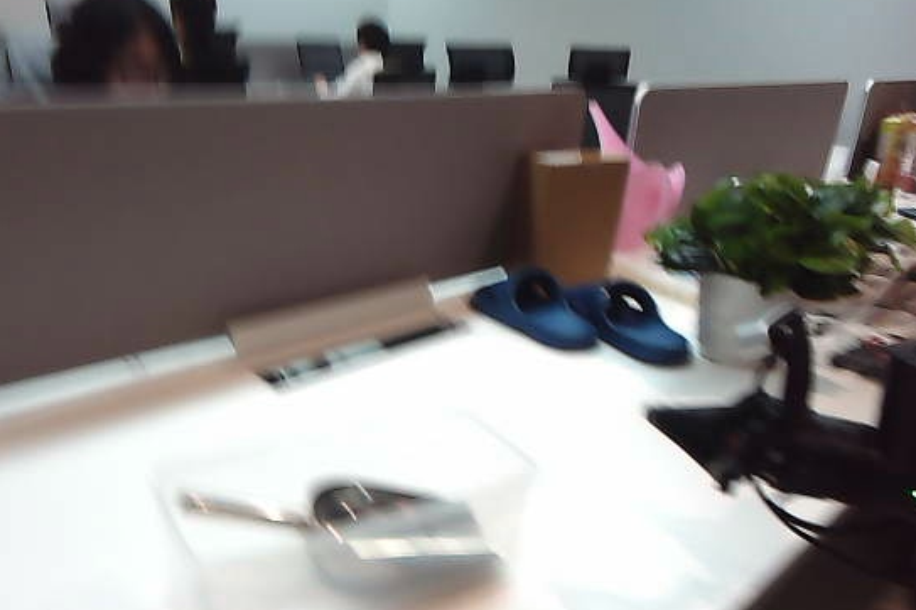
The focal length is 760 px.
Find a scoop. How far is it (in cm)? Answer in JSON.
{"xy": [371, 536], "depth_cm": 62.5}
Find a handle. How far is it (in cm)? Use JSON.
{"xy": [299, 519], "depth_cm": 66.5}
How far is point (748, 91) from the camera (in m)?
1.775
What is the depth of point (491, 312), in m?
1.199
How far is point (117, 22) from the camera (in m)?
1.444
